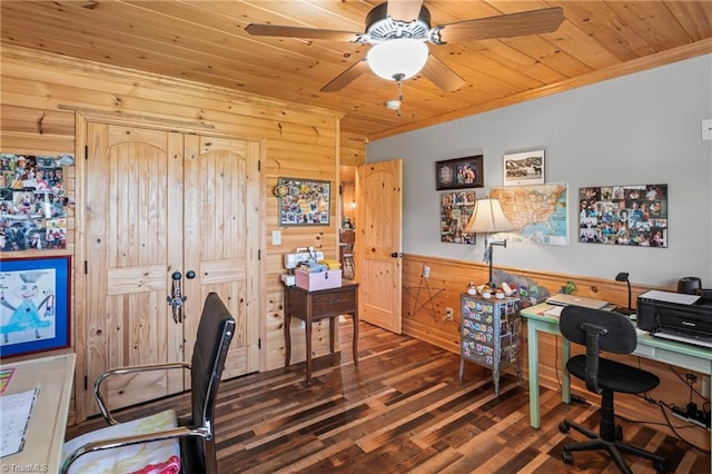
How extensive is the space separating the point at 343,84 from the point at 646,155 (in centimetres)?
211

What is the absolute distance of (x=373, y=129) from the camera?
454cm

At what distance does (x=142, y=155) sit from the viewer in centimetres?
274

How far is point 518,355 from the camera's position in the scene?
3160 mm

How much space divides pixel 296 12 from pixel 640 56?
7.44 ft

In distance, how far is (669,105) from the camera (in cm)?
242

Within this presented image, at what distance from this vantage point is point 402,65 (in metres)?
1.66

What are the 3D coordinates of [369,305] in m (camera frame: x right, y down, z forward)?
(0.18, 0.88, 4.77)

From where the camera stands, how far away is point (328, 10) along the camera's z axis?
1902 millimetres

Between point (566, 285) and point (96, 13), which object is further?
point (566, 285)

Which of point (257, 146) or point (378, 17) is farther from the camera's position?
point (257, 146)

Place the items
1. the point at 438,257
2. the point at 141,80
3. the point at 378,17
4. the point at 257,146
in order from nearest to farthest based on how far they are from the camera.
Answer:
the point at 378,17 → the point at 141,80 → the point at 257,146 → the point at 438,257

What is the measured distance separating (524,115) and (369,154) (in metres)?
2.13

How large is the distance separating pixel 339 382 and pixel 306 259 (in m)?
1.12

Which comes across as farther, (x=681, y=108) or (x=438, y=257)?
(x=438, y=257)

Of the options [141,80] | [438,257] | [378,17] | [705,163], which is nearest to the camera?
[378,17]

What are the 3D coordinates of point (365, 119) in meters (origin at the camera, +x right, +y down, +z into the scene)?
(0.10, -1.29, 4.07)

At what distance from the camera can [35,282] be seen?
2373 millimetres

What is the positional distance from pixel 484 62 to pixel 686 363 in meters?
2.12

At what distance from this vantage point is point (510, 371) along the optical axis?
3309 mm

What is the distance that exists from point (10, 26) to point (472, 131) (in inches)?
135

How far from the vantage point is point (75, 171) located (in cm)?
249

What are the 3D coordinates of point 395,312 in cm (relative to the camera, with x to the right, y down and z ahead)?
(46, 88, 435)
